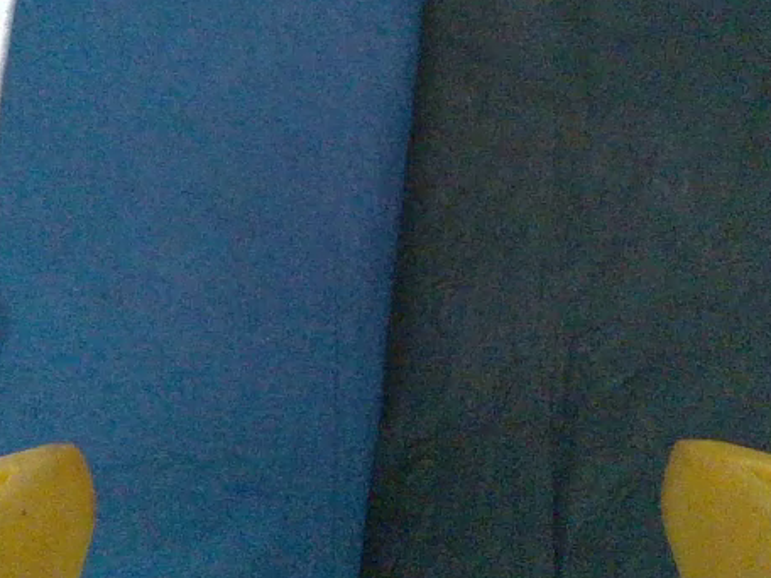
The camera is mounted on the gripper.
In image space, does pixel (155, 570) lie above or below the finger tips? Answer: Below.
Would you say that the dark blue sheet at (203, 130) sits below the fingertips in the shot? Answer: No.
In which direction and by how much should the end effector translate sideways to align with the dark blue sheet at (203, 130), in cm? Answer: Left by 4.1 centimetres.
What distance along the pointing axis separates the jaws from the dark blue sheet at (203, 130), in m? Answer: Around 0.086 metres.
